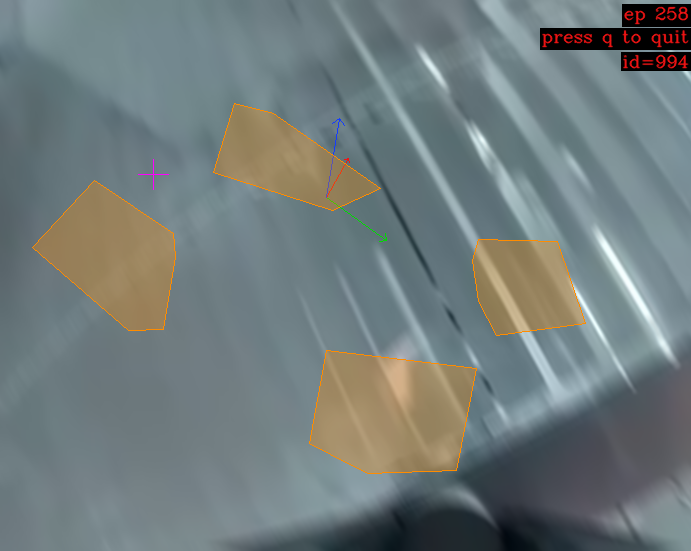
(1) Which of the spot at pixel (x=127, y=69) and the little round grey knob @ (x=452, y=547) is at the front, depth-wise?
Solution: little round grey knob @ (x=452, y=547)
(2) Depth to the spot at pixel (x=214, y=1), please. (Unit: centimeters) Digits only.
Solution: 32.1
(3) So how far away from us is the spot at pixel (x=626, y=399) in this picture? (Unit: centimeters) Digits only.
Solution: 9.4
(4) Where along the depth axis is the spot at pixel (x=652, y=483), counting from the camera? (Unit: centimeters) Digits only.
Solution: 8.9
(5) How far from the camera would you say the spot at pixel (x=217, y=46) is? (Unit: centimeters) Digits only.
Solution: 29.4
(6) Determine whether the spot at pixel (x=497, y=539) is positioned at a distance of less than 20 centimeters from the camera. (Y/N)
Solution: Y
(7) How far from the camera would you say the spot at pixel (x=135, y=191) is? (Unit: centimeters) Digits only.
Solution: 28.1
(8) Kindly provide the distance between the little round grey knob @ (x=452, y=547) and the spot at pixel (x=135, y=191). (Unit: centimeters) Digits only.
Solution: 29.0
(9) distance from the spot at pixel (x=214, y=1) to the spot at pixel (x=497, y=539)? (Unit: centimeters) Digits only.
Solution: 41.3
